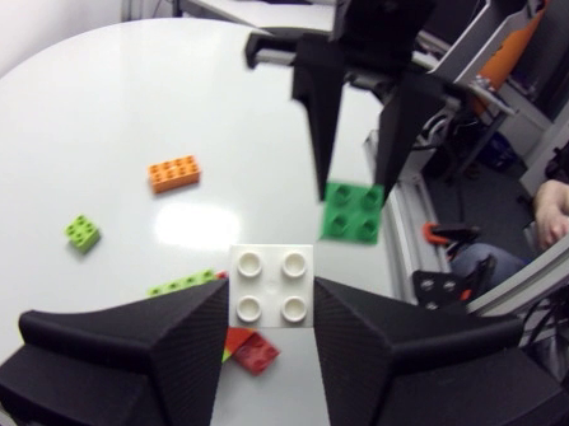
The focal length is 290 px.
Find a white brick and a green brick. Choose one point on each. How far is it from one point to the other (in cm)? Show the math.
White brick: pixel (271, 285), depth ~ 10.0 cm
Green brick: pixel (353, 211), depth ~ 14.5 cm
Gap across the image ~ 4.9 cm
Depth gap = 14.5 - 10.0 = 4.5 cm
Straight-line distance = sqrt(gap across the image**2 + depth gap**2) = sqrt(4.9**2 + 4.5**2) = 6.7 cm
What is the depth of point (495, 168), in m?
2.094
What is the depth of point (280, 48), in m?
0.166
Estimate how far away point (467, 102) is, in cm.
15.7
